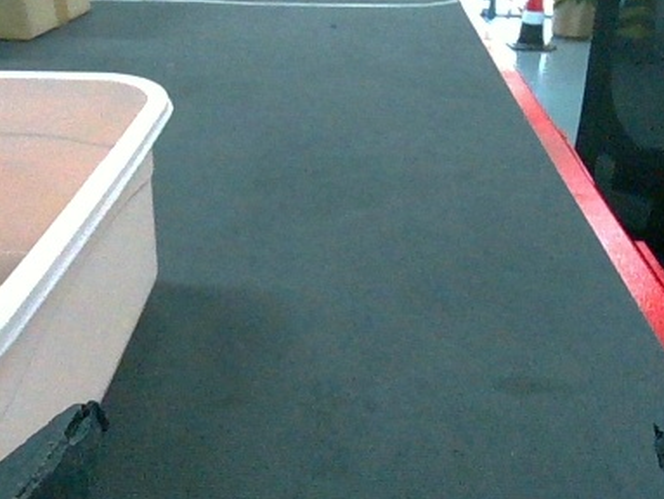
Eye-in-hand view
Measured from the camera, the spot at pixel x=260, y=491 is thirty-five centimetres away.
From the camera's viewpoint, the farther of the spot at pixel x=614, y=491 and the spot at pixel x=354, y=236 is the spot at pixel x=354, y=236.
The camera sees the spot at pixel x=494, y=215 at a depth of sixty-four centimetres.
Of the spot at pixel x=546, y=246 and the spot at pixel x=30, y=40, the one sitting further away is the spot at pixel x=30, y=40.
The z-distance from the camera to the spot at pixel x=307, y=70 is one hundred two centimetres.
